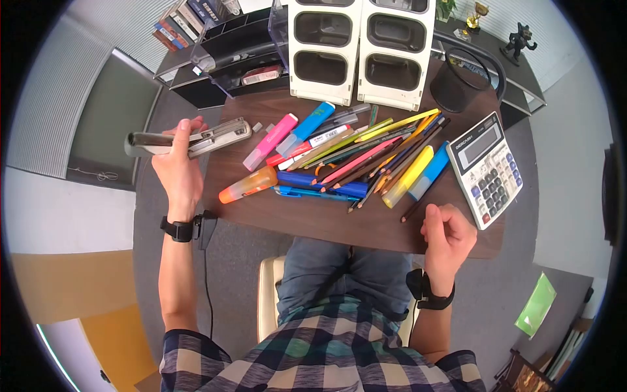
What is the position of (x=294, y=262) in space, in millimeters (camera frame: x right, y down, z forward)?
(-49, 177, 507)

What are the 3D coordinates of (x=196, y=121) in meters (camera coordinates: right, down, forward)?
(-0.195, -0.123, 0.279)

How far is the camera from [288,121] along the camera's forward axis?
31.7 centimetres

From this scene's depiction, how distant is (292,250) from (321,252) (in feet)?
0.285

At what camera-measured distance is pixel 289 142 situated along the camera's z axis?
0.969ft

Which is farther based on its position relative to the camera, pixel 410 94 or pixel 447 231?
pixel 410 94

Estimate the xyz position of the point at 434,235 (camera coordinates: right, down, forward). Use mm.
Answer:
(148, 48, 208)

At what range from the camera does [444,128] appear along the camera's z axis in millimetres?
272

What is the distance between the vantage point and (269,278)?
0.603 meters

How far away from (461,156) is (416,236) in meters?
0.148

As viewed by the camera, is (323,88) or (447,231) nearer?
(447,231)

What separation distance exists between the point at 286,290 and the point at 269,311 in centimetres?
17.9

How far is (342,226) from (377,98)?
21.1 cm

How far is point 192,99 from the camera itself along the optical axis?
110.5 centimetres

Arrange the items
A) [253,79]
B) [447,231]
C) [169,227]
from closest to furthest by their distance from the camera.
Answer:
[447,231] → [169,227] → [253,79]

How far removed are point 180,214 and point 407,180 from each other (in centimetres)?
34.7

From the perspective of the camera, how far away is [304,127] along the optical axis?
299 millimetres

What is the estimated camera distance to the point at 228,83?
0.333m

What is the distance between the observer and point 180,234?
264 millimetres

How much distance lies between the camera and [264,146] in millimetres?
318

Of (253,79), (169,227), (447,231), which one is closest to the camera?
(447,231)

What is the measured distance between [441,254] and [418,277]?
9.8 cm

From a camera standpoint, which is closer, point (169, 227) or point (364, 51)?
point (364, 51)
